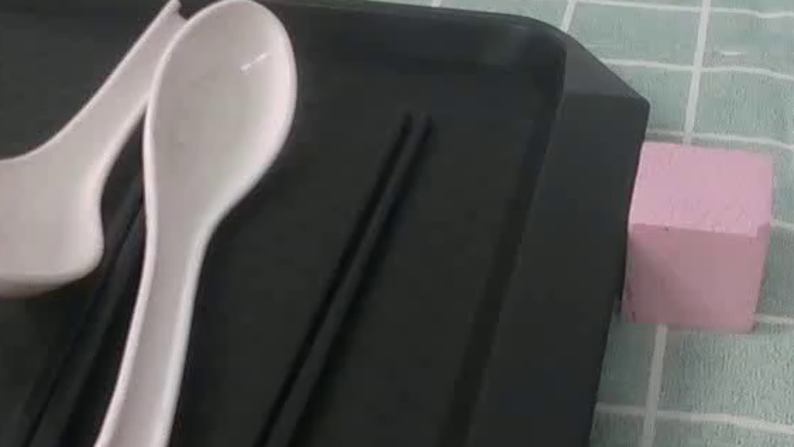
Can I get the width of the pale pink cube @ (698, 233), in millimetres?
That'd be about 34 mm.
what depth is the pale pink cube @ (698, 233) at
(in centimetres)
I'd estimate 30.7 cm.
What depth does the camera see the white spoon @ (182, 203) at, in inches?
I'd say 13.1 in.
